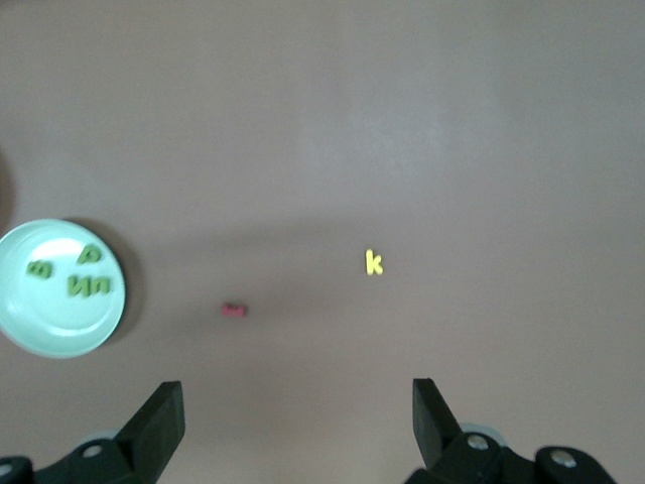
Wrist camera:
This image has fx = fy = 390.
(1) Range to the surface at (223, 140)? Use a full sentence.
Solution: Seen from the camera, the surface at (223, 140) lies at a depth of 0.537 m.
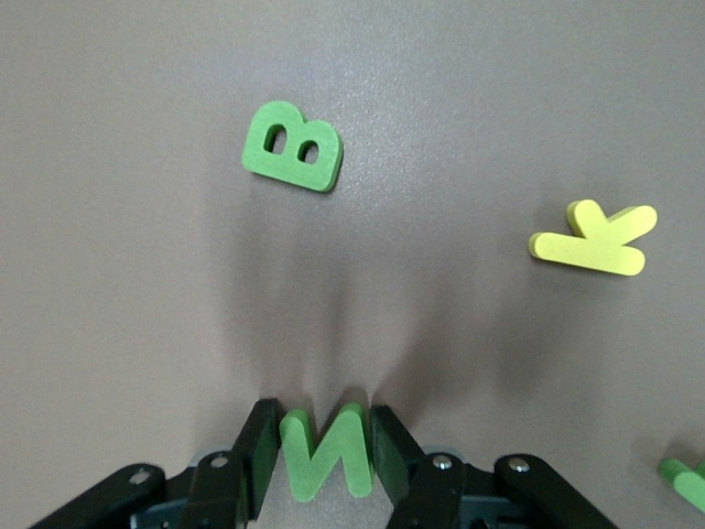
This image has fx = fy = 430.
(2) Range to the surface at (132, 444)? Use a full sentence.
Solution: Seen from the camera, the surface at (132, 444) lies at a depth of 0.161 m.
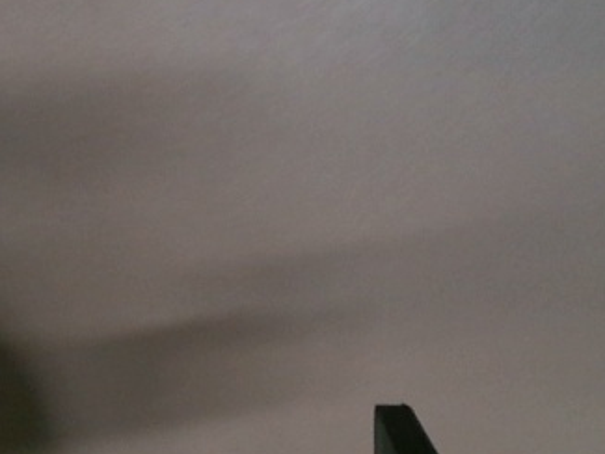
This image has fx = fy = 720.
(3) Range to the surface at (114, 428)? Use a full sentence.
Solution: Seen from the camera, the surface at (114, 428) lies at a depth of 0.236 m.
